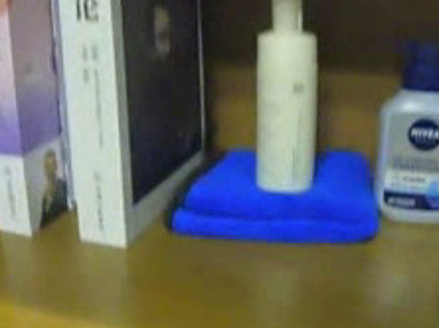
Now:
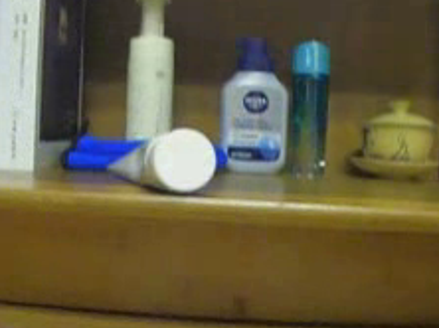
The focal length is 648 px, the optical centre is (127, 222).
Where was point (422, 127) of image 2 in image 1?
out of view
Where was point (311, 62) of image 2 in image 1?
out of view
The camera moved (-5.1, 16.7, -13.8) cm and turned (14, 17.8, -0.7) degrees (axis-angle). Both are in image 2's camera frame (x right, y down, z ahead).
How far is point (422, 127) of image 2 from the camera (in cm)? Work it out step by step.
Same point in image 1: out of view, so can't triangulate
Estimated depth ≈ 54.6 cm
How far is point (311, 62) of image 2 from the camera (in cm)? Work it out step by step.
Same point in image 1: out of view, so can't triangulate
Estimated depth ≈ 56.2 cm
